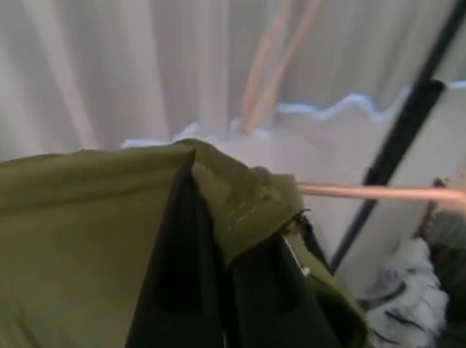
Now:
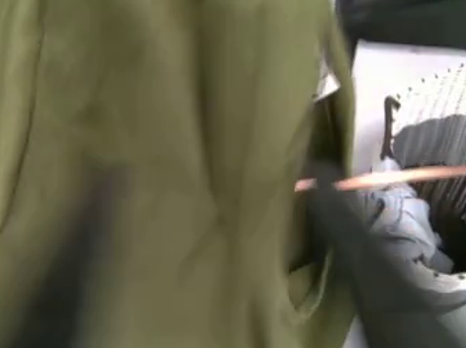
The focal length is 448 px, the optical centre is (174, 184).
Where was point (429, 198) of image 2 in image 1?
[446, 280]
